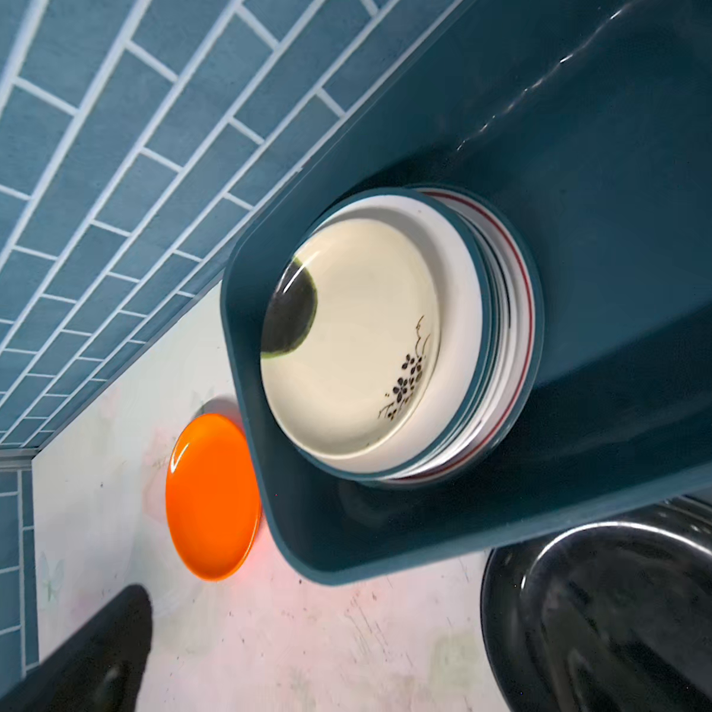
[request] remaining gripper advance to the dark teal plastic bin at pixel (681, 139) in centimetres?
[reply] 18.1 cm.
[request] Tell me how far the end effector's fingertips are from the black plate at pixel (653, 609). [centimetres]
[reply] 20.2 cm.
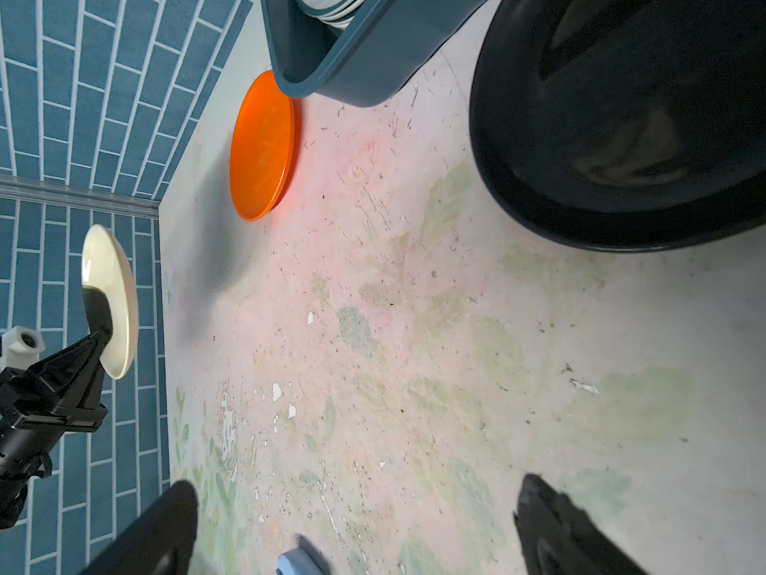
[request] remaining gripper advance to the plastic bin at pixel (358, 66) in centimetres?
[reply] 18.3 cm.
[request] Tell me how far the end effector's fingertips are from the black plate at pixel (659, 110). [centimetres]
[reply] 17.7 cm.
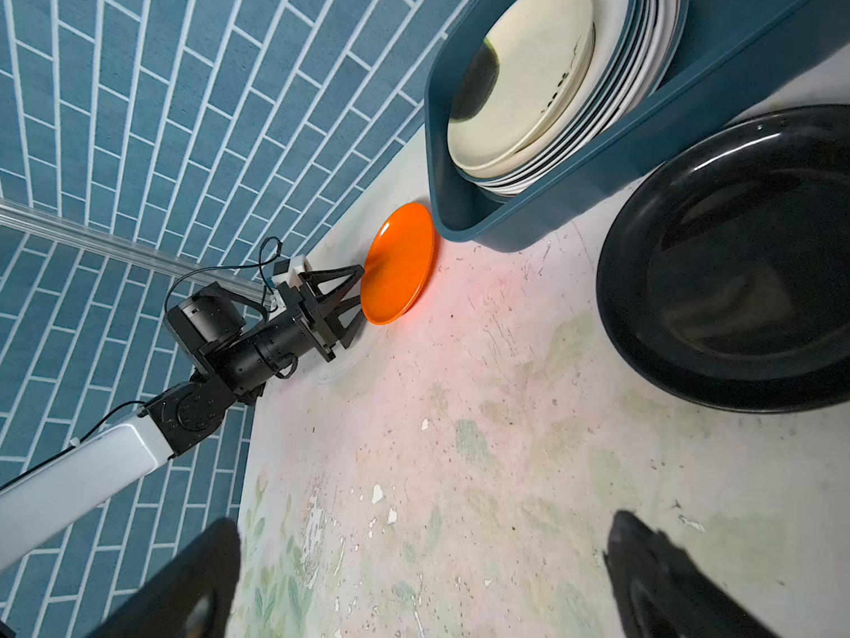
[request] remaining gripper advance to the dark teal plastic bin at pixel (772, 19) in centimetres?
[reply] 14.2 cm.
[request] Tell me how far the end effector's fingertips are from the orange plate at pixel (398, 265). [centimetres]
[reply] 41.2 cm.
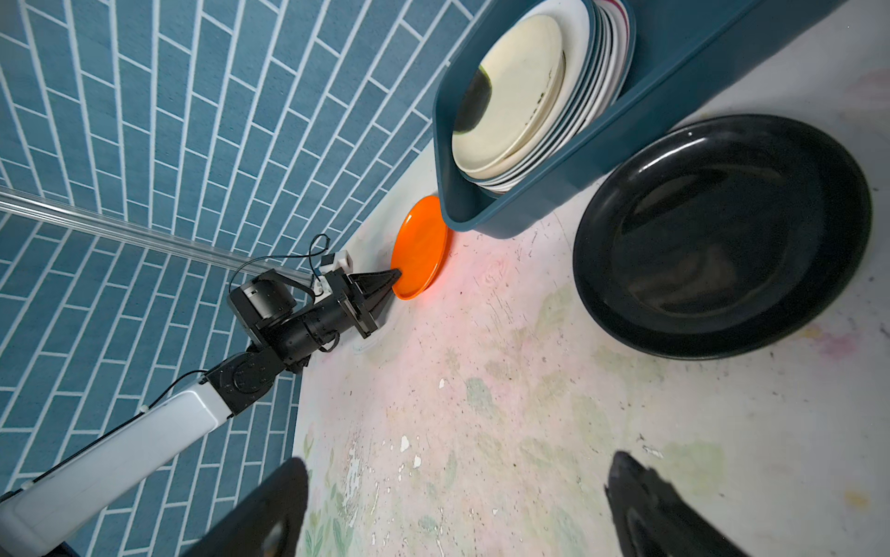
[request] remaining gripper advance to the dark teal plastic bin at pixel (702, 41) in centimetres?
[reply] 15.0 cm.
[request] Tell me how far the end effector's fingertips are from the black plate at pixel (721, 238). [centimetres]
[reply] 21.7 cm.
